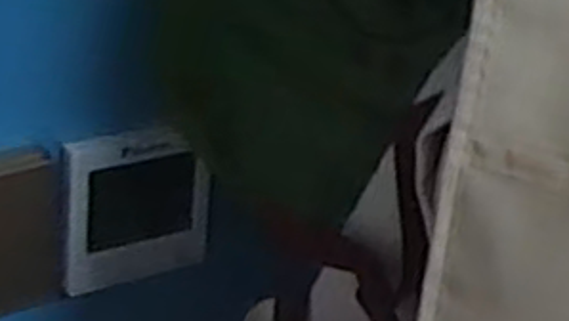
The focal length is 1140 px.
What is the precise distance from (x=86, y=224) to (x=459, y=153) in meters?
0.264

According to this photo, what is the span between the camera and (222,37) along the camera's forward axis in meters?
0.580

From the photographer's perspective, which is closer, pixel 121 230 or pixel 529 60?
pixel 529 60

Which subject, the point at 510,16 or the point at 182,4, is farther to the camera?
the point at 182,4

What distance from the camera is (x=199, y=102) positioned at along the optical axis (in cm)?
60.3

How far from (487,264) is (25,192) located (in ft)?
0.885

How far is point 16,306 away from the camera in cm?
60.1

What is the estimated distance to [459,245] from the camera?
0.396 meters

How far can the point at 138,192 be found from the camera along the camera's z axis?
61.5cm

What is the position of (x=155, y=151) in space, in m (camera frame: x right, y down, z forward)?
(-0.069, -0.005, 0.613)

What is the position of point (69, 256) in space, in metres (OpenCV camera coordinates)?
(-0.113, 0.051, 0.602)

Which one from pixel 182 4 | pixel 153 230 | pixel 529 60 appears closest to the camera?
pixel 529 60

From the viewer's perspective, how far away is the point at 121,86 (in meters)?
0.594

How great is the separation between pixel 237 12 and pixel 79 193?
0.408 ft

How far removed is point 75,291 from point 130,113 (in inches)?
3.98

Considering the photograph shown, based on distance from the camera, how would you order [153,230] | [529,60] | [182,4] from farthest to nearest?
[153,230], [182,4], [529,60]

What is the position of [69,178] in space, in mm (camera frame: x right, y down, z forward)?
(-109, 9, 582)

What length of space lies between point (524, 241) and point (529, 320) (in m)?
0.026

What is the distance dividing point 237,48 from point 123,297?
0.521 feet

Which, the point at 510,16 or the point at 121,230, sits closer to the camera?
the point at 510,16

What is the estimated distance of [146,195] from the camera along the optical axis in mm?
618

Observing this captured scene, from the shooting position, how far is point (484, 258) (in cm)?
38.8

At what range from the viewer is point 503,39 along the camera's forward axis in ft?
1.248
